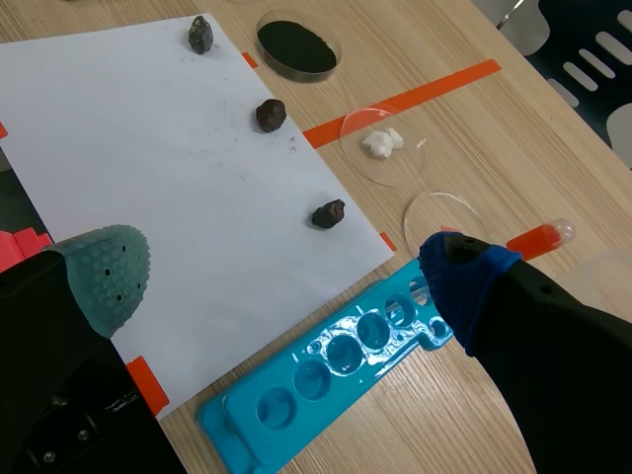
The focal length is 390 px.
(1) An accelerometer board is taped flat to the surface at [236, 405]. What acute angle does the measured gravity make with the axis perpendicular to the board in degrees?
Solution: 6°.
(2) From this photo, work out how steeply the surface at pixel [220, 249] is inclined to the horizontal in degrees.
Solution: 0°.
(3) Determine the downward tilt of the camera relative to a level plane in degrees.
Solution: 60°.
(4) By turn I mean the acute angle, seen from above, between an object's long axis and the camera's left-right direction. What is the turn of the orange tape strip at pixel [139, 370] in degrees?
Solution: 53°.
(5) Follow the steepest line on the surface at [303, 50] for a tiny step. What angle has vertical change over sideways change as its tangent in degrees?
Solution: 2°.
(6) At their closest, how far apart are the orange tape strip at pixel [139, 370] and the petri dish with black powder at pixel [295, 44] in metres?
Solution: 0.273 m.
